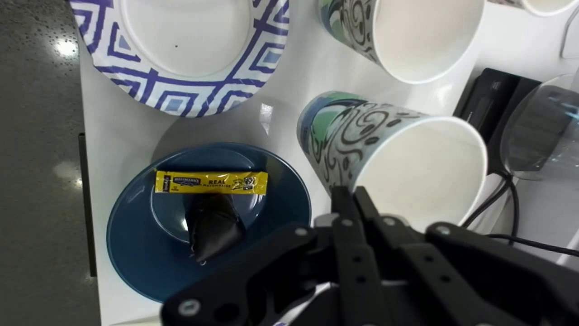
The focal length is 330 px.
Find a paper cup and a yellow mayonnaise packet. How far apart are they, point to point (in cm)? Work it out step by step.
Paper cup: pixel (396, 151), depth ≈ 21.2 cm
Yellow mayonnaise packet: pixel (179, 182), depth ≈ 32.0 cm
Gap across the image ≈ 17.7 cm
Depth gap = 32.0 - 21.2 = 10.8 cm
Straight-line distance = √(gap across the image² + depth gap²) = √(17.7² + 10.8²) = 20.7 cm
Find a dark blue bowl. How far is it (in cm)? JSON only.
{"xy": [155, 265], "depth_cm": 31.9}
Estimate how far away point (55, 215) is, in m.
1.22
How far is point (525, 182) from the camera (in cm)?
49.9
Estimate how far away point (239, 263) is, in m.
0.10
